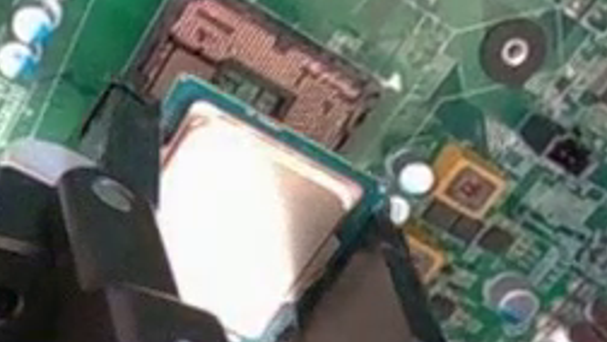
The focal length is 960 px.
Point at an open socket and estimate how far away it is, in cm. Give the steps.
Position in the image: (239, 51)
Endpoints: (155, 20), (348, 139)
Apparent span = sqrt((348 - 155)**2 + (139 - 20)**2) = 227 px
Actual span ~ 4.2 cm
Distance from the camera = focal length * actual span / apparent span = 960 * 4.2 / 227 = 17.8 cm
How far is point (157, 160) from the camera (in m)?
0.128
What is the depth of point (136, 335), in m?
0.086
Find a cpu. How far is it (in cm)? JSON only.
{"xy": [251, 201], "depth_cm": 14.8}
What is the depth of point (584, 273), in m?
0.195
